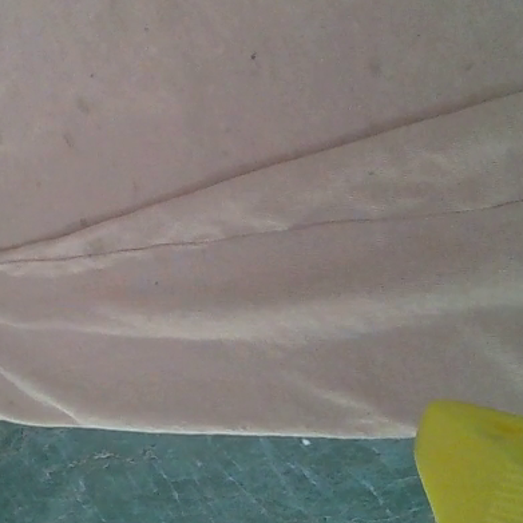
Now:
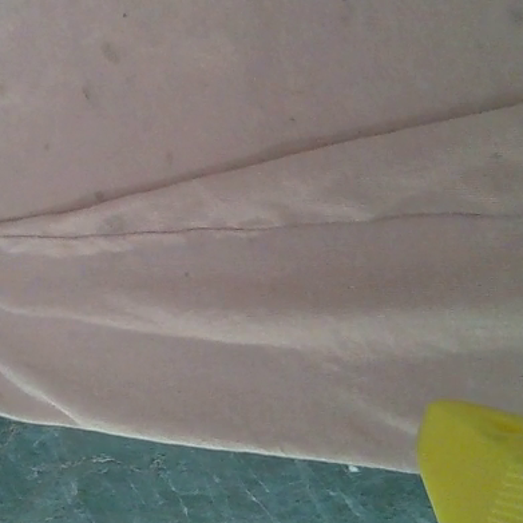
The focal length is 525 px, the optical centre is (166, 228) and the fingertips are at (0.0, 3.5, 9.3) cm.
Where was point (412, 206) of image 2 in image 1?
[318, 216]
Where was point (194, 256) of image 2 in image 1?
[161, 267]
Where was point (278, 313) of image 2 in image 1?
[230, 311]
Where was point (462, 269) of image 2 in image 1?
[360, 264]
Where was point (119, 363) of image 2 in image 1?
[109, 364]
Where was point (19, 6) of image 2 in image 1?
[9, 71]
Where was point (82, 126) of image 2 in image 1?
[65, 165]
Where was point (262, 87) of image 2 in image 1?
[200, 128]
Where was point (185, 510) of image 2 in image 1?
[176, 495]
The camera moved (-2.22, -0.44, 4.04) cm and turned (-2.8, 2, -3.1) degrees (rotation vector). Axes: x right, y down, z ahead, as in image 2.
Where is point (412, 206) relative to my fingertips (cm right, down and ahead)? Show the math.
In image 1: (318, 216)
Lens distortion: small
Without the rotation = (318, 216) rotated by (2.8, -2, 3.1) degrees = (300, 198)
Shift in x = 300 - 412 = -112 px
Pixels from centre = 300 - 166 = 134 px
Depth = (focal length * move right - pixels from centre * move ahead) / shift = (525 * (-2.22) - 134 * 4.04) / (-112) = (-1165.5 - 541.36) / (-112) = -1706.86 / (-112) = 15.2 cm
Right of the camera = (x - centre x) * depth / focal length = (412 - 166) * 15.2 / 525 = 7.1 cm
Down from the camera = (y - centre y) * depth / focal length = (206 - 228) * 15.2 / 525 = -0.6 cm
From the fingertips = (right, down, depth) - fingertips = (7.1, -0.6, 15.2) - (0.0, 3.5, 9.3) = (7.1, -4.1, 5.9) cm
Between the fingers? no
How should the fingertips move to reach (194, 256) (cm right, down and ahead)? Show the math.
In image 1: (161, 267)
Lens distortion: small
Without the rotation = (161, 267) rotated by (2.8, -2, 3.1) degrees = (141, 240)
Shift in x = 141 - 194 = -53 px
Pixels from centre = 141 - 166 = -25 px
Depth = (focal length * move right - pixels from centre * move ahead) / shift = (525 * (-2.22) - (-25) * 4.04) / (-53) = (-1165.5 - (-101)) / (-53) = -1064.5 / (-53) = 20.1 cm
Right of the camera = (x - centre x) * depth / focal length = (194 - 166) * 20.1 / 525 = 1.1 cm
Down from the camera = (y - centre y) * depth / focal length = (256 - 228) * 20.1 / 525 = 1.1 cm
From the fingertips = (right, down, depth) - fingertips = (1.1, 1.1, 20.1) - (0.0, 3.5, 9.3) = (1.1, -2.4, 10.8) cm
Between the fingers? no
